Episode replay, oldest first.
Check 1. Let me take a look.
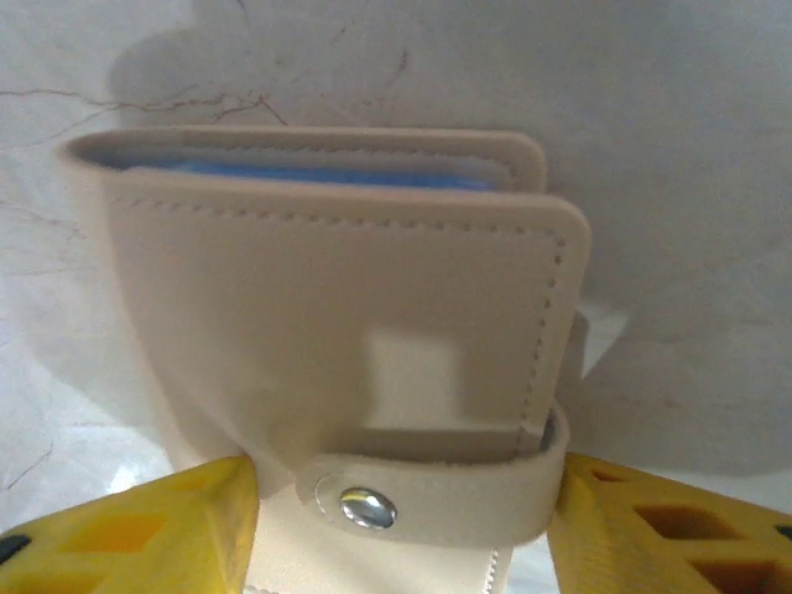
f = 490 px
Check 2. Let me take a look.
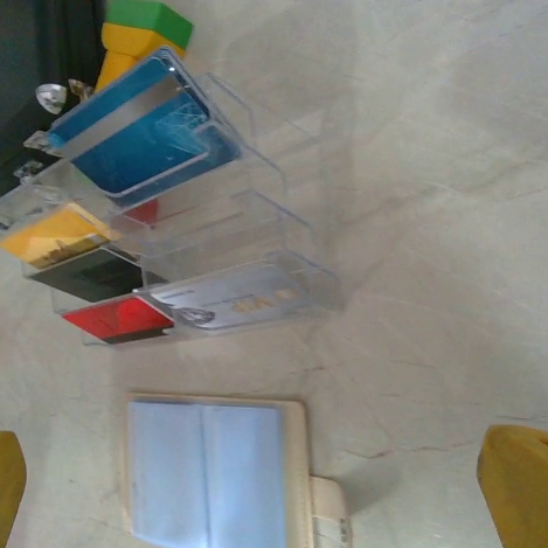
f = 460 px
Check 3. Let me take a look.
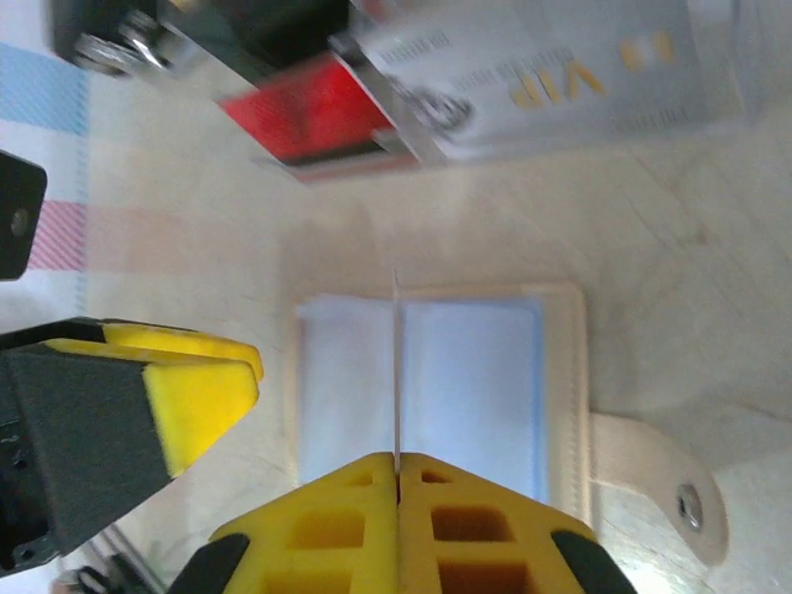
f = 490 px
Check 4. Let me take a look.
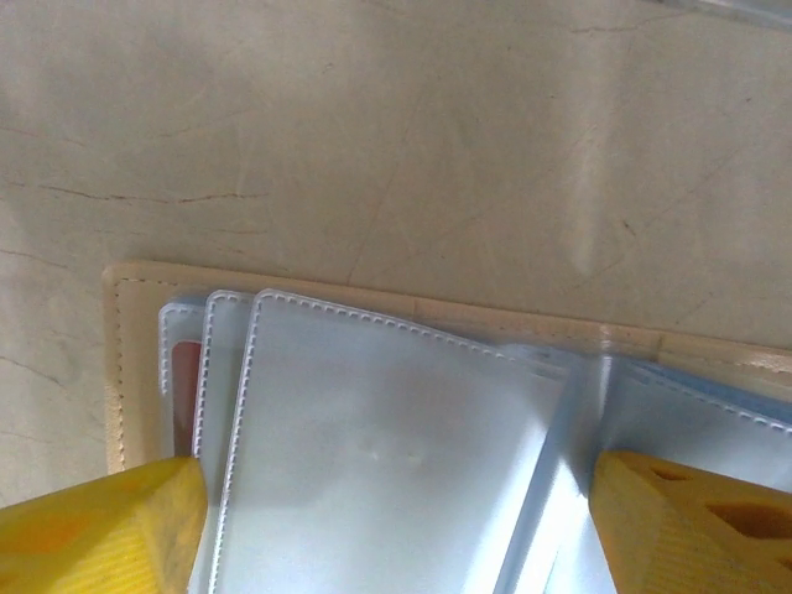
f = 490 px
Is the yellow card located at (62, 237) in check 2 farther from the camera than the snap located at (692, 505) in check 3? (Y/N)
Y
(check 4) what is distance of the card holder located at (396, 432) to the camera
9.0 cm
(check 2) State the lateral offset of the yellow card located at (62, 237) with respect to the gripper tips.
left 11.2 cm
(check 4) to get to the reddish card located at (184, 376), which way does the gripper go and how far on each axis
left 4.2 cm; up 1.6 cm; forward 1.1 cm
